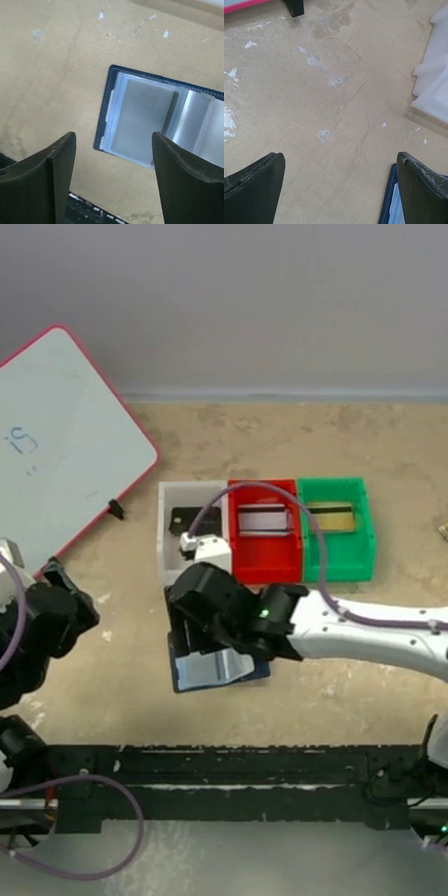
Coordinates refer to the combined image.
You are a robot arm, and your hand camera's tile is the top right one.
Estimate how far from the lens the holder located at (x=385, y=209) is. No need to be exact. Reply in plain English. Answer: Roughly 32 cm from the viewpoint.
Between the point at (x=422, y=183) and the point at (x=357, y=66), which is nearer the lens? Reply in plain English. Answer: The point at (x=422, y=183) is closer to the camera.
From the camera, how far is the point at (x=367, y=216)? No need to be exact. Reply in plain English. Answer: Looks like 32 cm.
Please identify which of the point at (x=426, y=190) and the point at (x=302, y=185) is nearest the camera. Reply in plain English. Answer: Pretty sure it's the point at (x=426, y=190).
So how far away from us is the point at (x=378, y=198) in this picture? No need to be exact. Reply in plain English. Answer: It's 32 cm away.
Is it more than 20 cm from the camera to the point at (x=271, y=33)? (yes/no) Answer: yes
